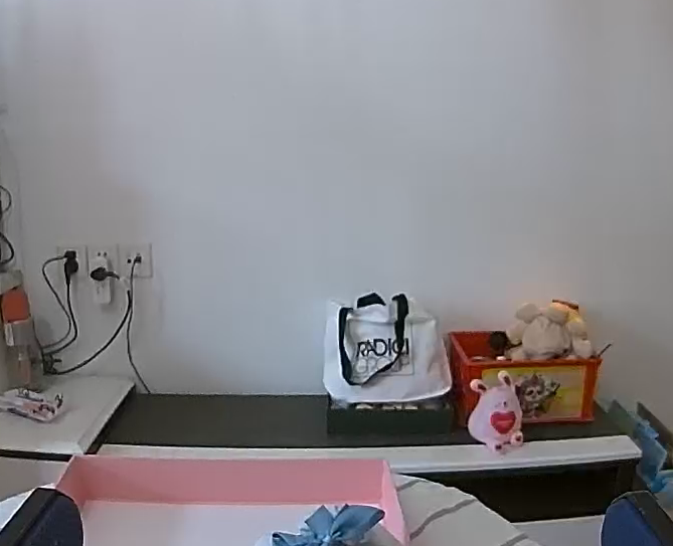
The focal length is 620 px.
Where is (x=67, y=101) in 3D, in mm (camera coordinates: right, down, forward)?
(-724, -478, 1533)

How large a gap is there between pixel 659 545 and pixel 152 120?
162.1 centimetres

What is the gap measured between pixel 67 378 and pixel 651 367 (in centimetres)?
173.5

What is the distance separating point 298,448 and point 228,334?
0.410 meters

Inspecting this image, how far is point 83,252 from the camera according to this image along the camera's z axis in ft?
5.290

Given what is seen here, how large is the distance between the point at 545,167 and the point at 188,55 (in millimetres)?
978

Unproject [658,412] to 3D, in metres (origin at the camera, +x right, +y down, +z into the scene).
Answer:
(1.013, 0.422, 1.730)

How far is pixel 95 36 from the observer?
4.927 ft

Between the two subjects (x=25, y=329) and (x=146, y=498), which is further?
(x=25, y=329)

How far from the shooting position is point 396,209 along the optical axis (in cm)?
159.8

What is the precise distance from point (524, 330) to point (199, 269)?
34.37 inches

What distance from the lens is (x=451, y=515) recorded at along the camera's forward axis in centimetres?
54.9

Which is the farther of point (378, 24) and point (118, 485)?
point (378, 24)

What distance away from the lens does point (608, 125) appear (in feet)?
5.085

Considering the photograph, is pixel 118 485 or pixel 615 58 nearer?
pixel 118 485

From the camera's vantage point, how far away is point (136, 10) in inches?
58.69

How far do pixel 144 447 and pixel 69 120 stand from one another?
888 mm

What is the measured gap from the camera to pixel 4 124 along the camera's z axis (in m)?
1.541

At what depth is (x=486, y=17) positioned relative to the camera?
1.496 m

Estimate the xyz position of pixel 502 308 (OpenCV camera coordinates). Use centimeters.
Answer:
(45.4, 9.2, 165.8)

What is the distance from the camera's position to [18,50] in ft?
4.932
